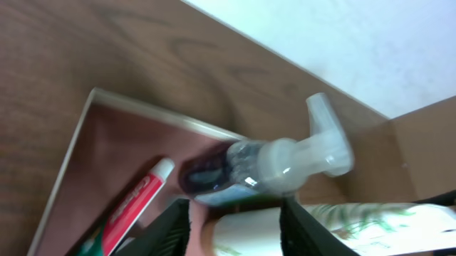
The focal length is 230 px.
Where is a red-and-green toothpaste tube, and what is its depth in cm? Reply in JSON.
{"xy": [98, 246], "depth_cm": 17.4}
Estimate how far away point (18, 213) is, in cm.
17.2
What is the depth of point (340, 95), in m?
0.612
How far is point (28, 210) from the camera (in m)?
0.176
